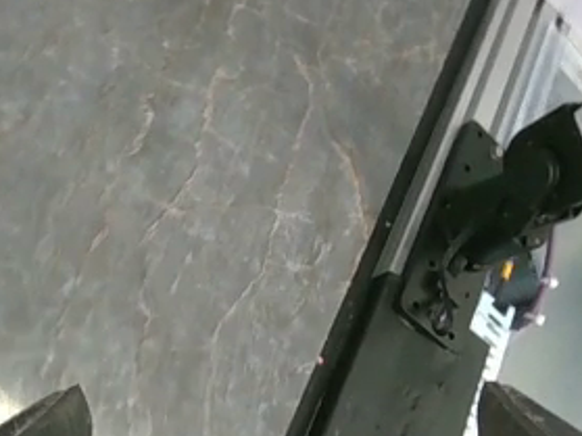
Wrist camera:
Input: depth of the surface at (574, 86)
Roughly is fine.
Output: 82 cm
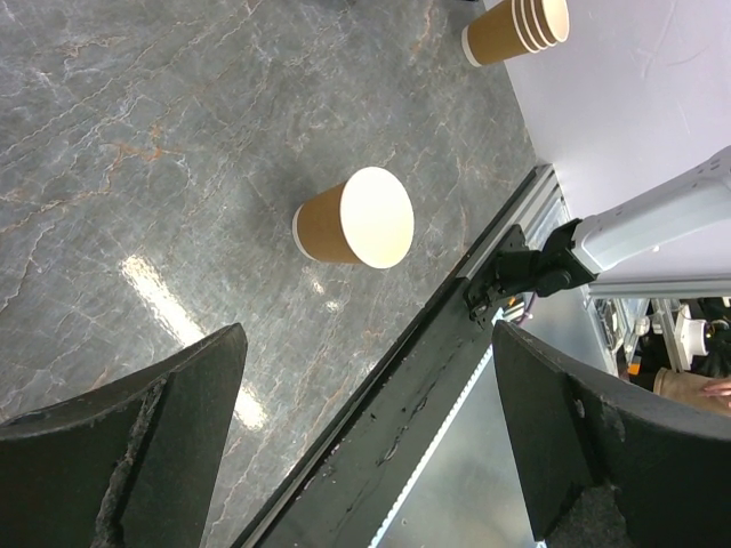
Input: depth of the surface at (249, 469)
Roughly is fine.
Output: 39 cm
